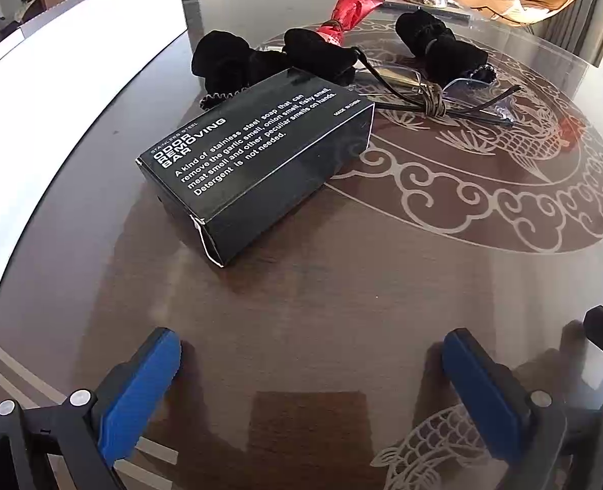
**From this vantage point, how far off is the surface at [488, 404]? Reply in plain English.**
Looks like 0.070 metres.

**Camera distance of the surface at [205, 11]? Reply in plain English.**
Close to 0.359 metres.

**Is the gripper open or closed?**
Open

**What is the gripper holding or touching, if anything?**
Nothing

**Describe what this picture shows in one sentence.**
A gripper with blue pads is over a glossy brown table with pale decorative patterns, where a black box labelled as an odor removing bar lies near some black fabric items, a pair of glasses and something shiny and red.

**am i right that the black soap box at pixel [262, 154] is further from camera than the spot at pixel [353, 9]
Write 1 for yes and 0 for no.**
0

